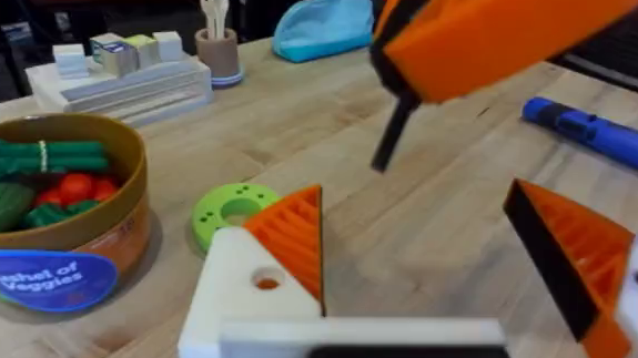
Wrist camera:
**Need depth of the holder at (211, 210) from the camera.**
approximately 37 cm

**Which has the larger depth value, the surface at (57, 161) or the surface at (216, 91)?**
the surface at (216, 91)

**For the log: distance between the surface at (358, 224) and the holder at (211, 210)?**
approximately 14 cm

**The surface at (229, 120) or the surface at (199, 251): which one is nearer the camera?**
the surface at (199, 251)

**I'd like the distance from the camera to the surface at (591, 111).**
approximately 68 cm

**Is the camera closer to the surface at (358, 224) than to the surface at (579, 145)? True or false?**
true

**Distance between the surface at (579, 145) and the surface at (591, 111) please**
approximately 14 cm

